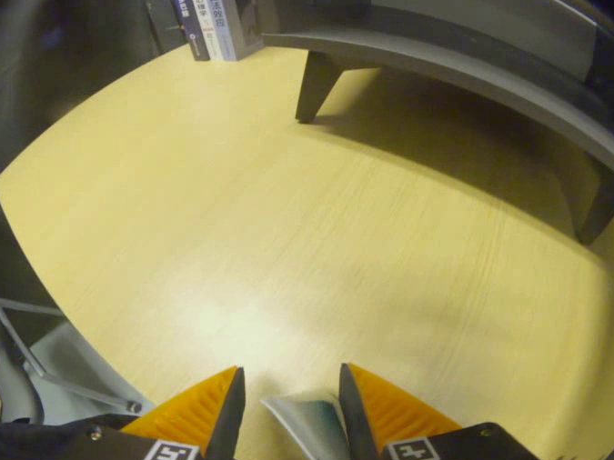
How far are pixel <417, 415> and pixel <538, 280> from each other? (in inches) Number only. 7
Find the depth of pixel <417, 415>. (in inches) Number only. 3
I'd like the distance from the camera to pixel <195, 365>. (in inches) Number only. 7
What's the distance to pixel <172, 205> from the camera position? (in inches) Number only. 10
how far is pixel <314, 259> from pixel <172, 205> in real life
(in inches) Number only. 5
Find the depth of pixel <276, 385>. (in inches) Number only. 6
Please compute the straight-line distance between pixel <276, 385> and pixel <195, 365>. (in inches) Number only. 2
I want to know how far pixel <117, 283> is from the camera. (in inches) Number only. 8
